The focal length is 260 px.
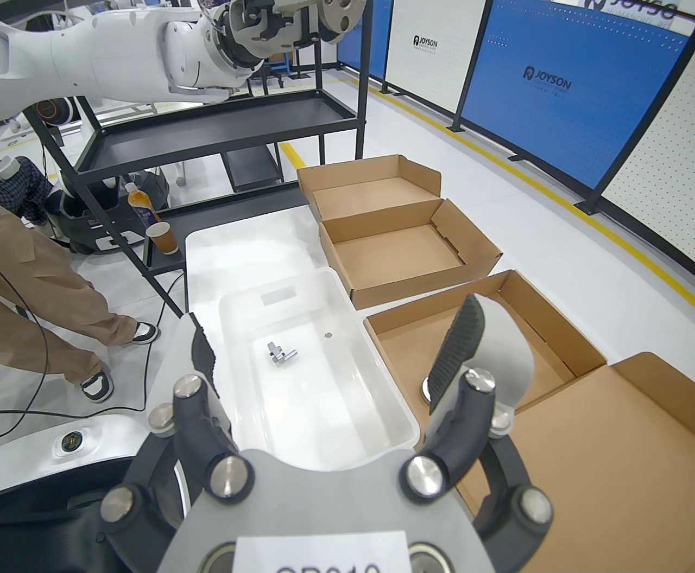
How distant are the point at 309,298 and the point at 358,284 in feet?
0.35

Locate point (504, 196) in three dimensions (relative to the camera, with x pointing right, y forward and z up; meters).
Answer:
(1.174, 1.782, 0.591)

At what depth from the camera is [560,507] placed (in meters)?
0.25

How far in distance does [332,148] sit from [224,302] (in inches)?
83.80

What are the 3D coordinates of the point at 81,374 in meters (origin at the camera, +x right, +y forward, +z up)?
(-0.887, 0.881, -0.324)

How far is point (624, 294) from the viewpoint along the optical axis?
1227 mm

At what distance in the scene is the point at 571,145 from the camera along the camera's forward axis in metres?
1.69

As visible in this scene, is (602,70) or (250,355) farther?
(602,70)

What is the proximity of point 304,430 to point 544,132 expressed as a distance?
8.199 ft

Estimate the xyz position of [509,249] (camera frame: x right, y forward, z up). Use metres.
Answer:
(0.972, 1.442, 0.176)

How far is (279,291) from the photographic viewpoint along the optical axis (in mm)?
463

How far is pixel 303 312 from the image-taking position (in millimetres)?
494

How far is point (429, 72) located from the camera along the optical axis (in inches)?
97.97

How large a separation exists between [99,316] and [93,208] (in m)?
0.44

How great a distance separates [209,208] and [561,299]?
1668mm

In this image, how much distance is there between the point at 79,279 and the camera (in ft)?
2.76

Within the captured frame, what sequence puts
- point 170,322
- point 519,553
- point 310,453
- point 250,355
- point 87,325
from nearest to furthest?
point 519,553, point 310,453, point 250,355, point 87,325, point 170,322

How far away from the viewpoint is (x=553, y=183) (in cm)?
189.7

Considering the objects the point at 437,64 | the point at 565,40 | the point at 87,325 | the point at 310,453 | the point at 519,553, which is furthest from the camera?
the point at 437,64

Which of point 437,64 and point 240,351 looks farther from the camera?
point 437,64

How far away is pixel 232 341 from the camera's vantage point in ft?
1.47

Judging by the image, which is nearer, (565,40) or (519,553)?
(519,553)

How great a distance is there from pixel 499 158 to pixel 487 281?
2217 mm
